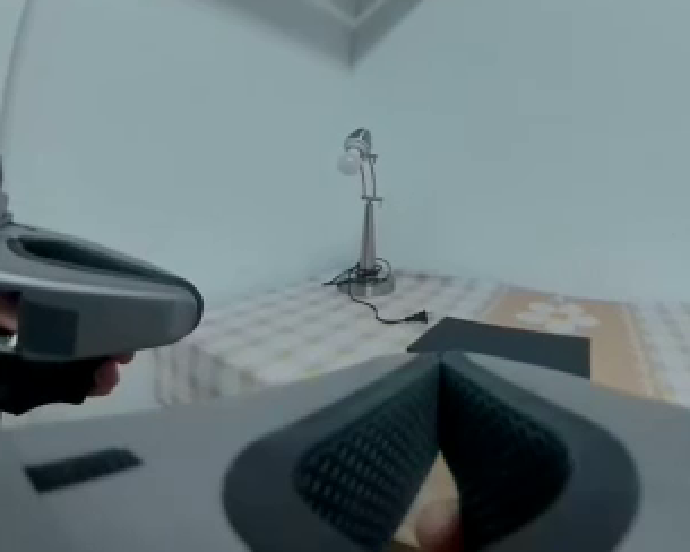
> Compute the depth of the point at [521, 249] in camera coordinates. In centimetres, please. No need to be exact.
84 centimetres
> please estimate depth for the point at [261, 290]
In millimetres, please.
931 millimetres
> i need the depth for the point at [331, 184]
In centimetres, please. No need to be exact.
109 centimetres
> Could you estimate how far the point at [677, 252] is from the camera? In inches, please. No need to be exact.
23 inches
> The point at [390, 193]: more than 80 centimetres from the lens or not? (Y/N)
Y
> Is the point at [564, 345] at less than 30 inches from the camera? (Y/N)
Y
